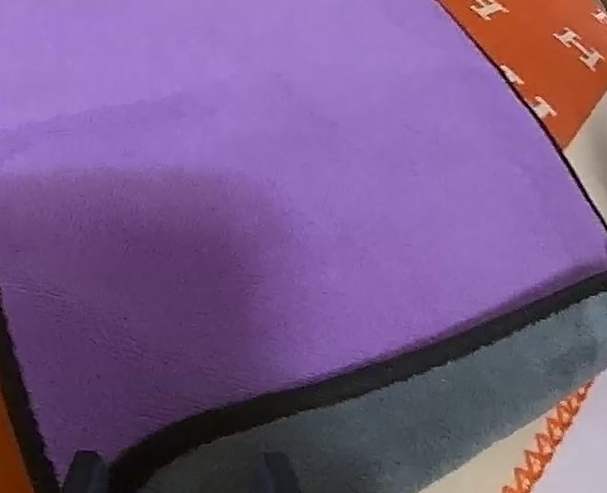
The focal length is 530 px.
Tell me the distance from the viewpoint to the purple towel seen at (220, 129). Measure in inches. A rough figure will do.
8 inches
What's the depth to the surface at (296, 292), in inches? A rough figure will do.
7 inches
Estimate, in the real 3D scene, the distance from the surface at (490, 287) to the purple towel seen at (220, 129). Measure in inches. A rough figure will do.
5 inches
Please tell me the depth of the surface at (210, 41) as seen from the camera. Measure in inches. A rough figure will do.
9 inches
